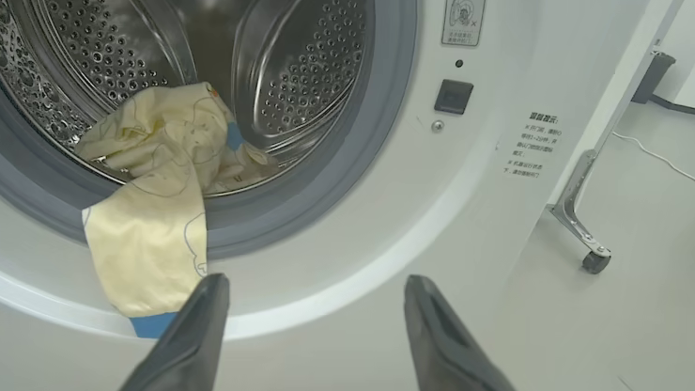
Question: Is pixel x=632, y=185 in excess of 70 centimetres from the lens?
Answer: yep

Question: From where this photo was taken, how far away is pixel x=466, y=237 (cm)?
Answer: 36.7 centimetres

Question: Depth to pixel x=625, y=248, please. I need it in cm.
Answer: 125.5 centimetres

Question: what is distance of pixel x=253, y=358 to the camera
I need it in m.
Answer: 0.412 metres

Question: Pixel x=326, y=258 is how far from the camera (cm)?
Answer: 38.4 centimetres

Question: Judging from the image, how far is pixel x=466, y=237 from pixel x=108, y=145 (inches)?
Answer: 14.0 inches

